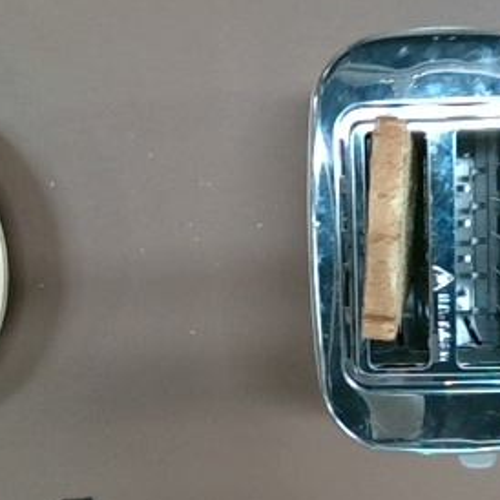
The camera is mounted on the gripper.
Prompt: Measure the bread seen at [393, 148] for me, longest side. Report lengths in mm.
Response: Around 118 mm

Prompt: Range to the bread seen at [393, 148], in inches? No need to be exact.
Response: Around 15 in

